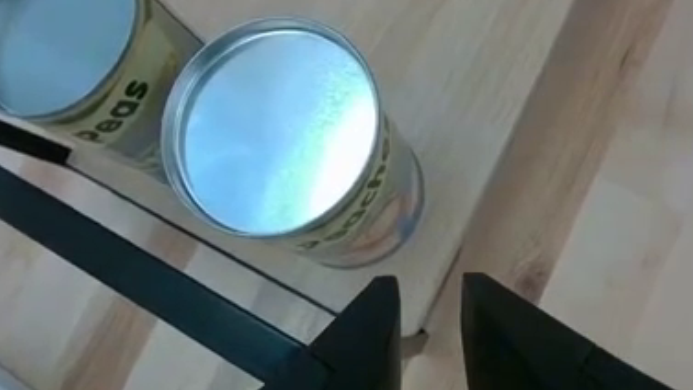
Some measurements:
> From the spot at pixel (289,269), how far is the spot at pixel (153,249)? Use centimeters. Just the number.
10.8
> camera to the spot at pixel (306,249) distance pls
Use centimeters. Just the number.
18.9
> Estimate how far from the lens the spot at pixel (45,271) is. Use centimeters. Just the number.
35.2
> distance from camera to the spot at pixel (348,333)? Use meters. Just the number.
0.079
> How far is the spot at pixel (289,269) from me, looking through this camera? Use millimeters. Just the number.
268
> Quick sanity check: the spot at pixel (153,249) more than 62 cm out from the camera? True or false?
false
